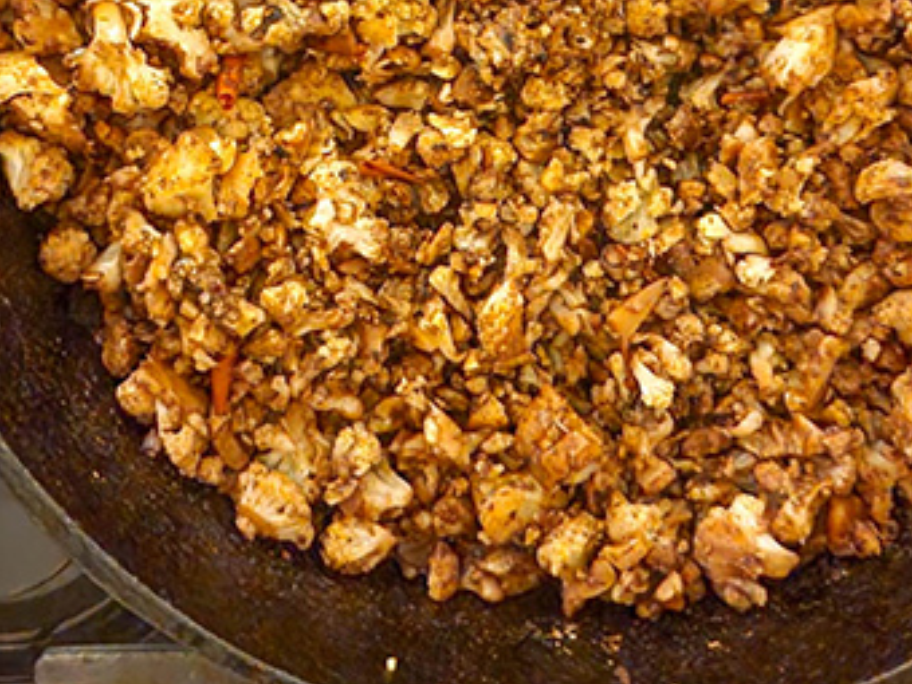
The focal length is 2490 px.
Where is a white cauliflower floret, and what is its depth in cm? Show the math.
Location: (741, 553)
Endpoints: (725, 508), (760, 607)
Apparent size = sqrt((760 - 725)**2 + (607 - 508)**2) = 105 px
Actual size ~ 2.4 cm
Depth = focal length * actual size / apparent size = 2490 * 2.4 / 105 = 56.9 cm
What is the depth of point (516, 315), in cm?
56.1
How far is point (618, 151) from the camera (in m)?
0.57
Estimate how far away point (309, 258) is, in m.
0.56
